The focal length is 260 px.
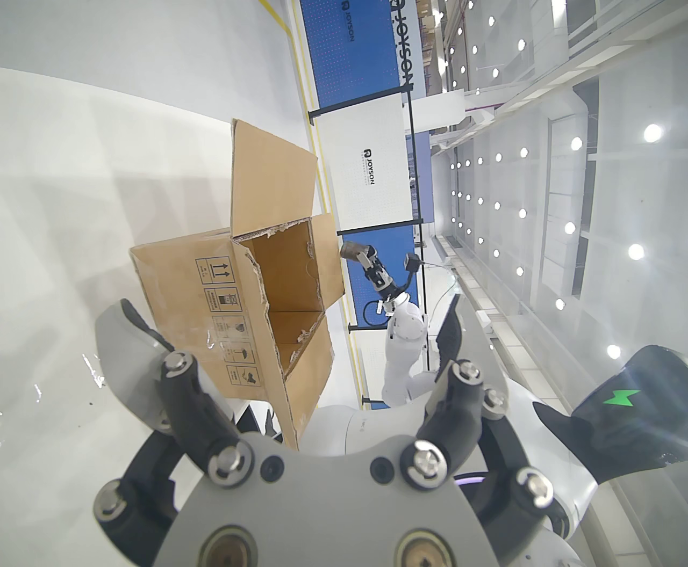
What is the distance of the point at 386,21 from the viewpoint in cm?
238.3

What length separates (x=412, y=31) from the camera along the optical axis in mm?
2528

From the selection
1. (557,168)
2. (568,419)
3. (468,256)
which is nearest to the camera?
(568,419)

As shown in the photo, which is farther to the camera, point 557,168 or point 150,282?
point 557,168

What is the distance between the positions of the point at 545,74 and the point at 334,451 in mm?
6361

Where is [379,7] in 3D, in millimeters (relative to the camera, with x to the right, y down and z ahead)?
(507, -2786, 2348)

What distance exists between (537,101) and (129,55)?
6733 mm

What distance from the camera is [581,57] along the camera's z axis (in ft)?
10.423

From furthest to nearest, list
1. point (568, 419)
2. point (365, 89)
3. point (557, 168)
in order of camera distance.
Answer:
point (557, 168)
point (365, 89)
point (568, 419)

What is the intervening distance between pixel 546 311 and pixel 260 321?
21.719 ft

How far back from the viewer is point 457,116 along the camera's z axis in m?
4.374

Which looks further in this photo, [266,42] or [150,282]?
[266,42]

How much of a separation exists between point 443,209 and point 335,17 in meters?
5.822

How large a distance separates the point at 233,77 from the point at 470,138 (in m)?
6.935

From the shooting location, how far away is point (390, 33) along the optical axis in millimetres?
2416

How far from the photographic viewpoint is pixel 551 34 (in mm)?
3631

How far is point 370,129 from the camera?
2807 mm

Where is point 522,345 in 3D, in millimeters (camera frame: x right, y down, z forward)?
(4377, 1291, 5649)

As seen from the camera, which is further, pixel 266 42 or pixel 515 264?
pixel 515 264

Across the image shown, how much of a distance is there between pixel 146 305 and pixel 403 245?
315.9cm

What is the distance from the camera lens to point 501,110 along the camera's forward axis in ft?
16.025

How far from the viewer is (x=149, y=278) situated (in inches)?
13.26

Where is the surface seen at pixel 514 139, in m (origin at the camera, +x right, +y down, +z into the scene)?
(4.112, -3.286, 5.426)
